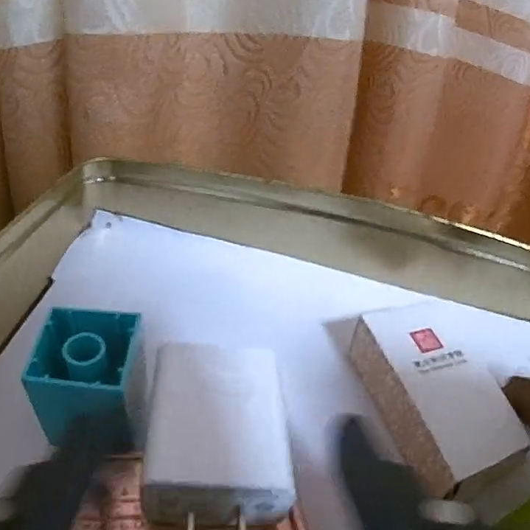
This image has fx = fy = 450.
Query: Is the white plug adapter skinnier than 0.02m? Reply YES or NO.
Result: NO
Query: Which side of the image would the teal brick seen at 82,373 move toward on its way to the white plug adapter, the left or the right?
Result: right
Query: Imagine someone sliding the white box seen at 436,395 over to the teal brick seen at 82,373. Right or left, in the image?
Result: left
